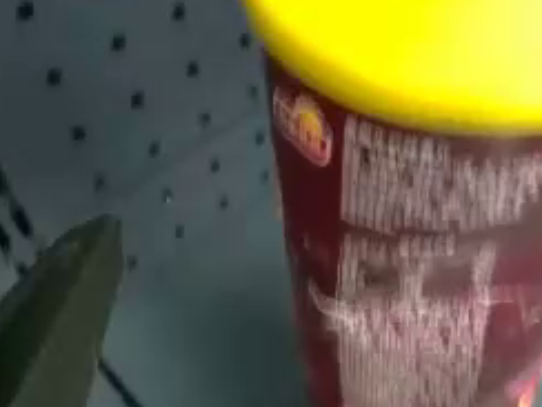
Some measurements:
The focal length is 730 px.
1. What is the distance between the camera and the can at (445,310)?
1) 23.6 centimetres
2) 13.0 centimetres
2)
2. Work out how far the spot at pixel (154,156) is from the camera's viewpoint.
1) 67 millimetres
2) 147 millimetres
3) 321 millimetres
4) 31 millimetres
3)
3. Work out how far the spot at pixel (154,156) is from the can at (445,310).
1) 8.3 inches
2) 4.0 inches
1)
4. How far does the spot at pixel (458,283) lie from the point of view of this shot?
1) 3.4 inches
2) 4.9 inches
2)
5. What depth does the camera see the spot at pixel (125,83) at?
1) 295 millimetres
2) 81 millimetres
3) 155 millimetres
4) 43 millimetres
1)
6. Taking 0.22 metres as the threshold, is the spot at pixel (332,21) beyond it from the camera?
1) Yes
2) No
2)
